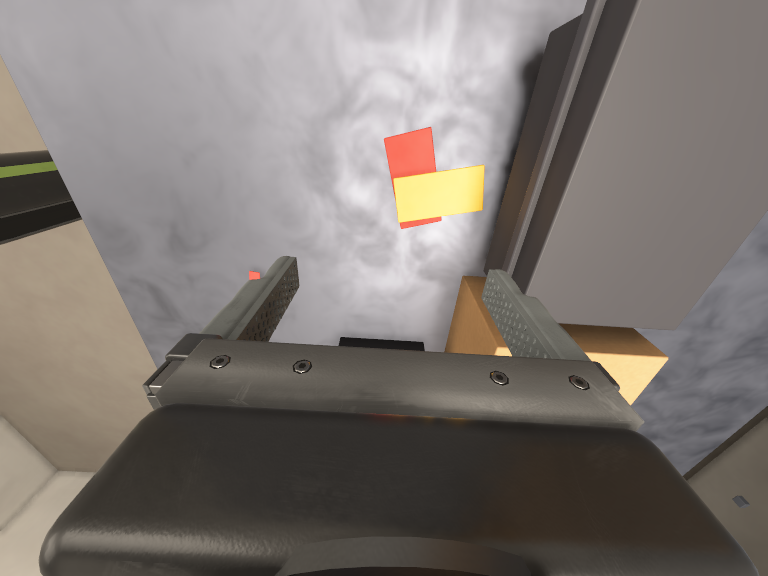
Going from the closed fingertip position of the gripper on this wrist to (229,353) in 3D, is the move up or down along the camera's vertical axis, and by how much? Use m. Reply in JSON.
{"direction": "down", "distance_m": 0.023}

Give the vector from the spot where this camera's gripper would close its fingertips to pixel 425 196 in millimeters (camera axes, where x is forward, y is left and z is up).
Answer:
(148, -42, 97)

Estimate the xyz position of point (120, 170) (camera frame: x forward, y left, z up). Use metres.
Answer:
(0.309, 0.295, 0.132)

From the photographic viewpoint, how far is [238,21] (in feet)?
0.80

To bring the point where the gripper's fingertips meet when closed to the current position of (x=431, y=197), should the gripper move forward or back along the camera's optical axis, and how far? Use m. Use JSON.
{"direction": "forward", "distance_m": 0.148}

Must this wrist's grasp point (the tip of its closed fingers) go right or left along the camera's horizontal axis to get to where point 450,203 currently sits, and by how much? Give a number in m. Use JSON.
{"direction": "right", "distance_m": 0.072}

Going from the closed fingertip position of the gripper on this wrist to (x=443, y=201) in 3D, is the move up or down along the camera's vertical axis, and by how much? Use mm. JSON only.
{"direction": "up", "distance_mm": 93}

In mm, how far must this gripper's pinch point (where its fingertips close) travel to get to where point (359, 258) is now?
202

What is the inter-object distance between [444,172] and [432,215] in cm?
4.8

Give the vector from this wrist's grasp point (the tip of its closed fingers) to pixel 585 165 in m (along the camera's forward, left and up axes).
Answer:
(0.020, -0.130, 0.076)

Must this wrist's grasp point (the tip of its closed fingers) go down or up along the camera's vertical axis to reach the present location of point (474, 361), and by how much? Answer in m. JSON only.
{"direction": "down", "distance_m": 0.026}

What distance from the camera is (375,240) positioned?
1.136 ft

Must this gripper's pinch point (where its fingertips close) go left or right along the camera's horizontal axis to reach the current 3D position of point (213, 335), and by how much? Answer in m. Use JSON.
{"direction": "left", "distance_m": 0.061}

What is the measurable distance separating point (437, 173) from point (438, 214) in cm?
4.5

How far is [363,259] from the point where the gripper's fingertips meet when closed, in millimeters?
201

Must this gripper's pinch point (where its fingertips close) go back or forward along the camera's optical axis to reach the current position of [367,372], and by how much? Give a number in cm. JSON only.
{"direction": "back", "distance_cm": 9.4}

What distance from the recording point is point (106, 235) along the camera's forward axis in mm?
349

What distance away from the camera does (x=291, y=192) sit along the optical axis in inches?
12.53

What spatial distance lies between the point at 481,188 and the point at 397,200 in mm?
95

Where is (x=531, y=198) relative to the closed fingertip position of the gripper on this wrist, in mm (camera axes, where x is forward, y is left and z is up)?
(63, -116, 67)
